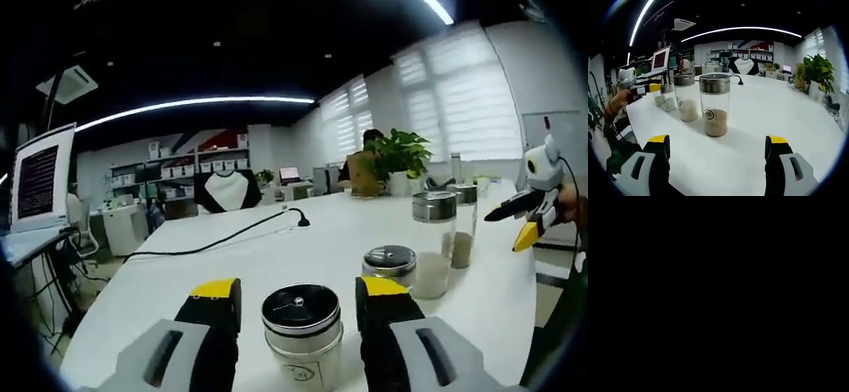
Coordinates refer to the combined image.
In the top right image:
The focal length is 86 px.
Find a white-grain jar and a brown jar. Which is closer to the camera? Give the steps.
White-grain jar: at (685, 98), depth ≈ 19.3 cm
Brown jar: at (715, 105), depth ≈ 14.2 cm
Depths: 14.2 < 19.3
Closer to the camera: brown jar
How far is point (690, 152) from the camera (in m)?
0.131
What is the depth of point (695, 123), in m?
0.212
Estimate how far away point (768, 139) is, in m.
0.087
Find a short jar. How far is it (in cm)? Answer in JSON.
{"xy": [667, 98], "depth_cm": 24.2}
